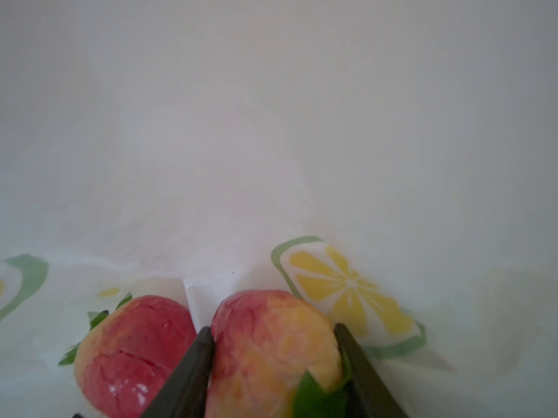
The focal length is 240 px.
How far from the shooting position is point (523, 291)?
87 millimetres

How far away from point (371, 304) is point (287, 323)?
46 millimetres

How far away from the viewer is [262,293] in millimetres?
89

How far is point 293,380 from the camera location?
70 millimetres

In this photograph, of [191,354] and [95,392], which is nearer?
[191,354]

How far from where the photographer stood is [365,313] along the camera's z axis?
0.105 meters

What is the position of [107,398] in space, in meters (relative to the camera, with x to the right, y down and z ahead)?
(-0.066, 0.067, 0.092)

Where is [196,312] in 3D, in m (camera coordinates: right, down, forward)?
(-0.040, 0.046, 0.117)

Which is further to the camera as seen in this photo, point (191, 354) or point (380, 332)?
point (380, 332)

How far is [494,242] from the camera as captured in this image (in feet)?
0.313

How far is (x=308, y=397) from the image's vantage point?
0.069 meters

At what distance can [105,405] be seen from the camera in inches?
3.66

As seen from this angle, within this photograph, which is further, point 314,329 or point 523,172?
point 523,172

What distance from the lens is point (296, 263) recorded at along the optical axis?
125 millimetres

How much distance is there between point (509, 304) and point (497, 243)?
0.020m

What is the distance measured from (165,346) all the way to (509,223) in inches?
5.67

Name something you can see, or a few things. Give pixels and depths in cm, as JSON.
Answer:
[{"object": "red fruit", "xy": [136, 350], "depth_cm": 9.7}, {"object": "red-yellow fruit", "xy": [271, 357], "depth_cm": 7.2}]

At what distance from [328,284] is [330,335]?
0.034 meters
